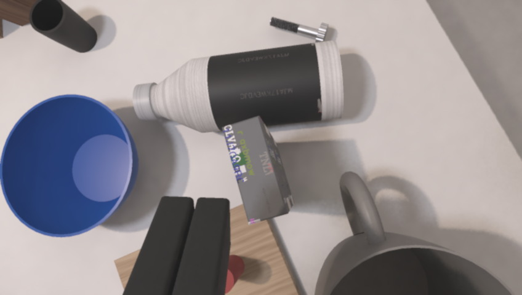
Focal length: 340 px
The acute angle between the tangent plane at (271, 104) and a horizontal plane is 39 deg.
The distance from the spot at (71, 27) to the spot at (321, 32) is 20.7 cm.
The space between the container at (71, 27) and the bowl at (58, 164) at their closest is 5.8 cm.
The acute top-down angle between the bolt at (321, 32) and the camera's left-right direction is 19 deg.
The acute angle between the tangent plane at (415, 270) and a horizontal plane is 0 deg.
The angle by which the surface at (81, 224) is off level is 69 deg.
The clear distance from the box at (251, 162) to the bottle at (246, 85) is 1.0 cm.
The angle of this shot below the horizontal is 80 deg.
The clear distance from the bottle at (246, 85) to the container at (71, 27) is 7.7 cm.
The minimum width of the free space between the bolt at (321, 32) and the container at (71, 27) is 16.2 cm.
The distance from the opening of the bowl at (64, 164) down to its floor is 5.0 cm.
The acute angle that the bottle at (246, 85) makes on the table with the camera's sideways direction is 5 deg.
